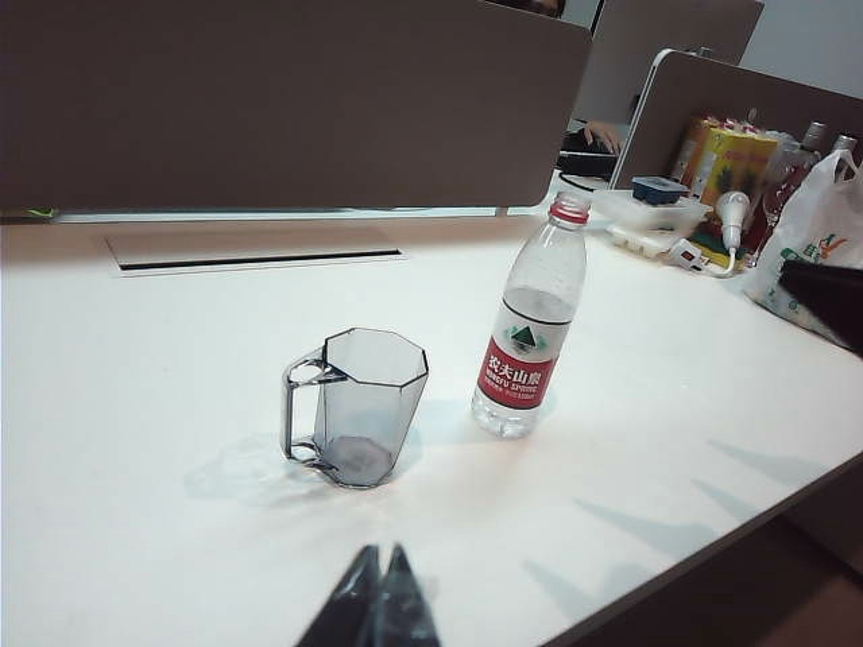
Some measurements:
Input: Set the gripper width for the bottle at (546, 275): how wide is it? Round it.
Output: Somewhere near 6 centimeters.
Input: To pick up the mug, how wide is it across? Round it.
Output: Around 10 centimeters, I'd say.
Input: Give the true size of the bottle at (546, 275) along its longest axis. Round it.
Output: 23 centimeters, roughly.
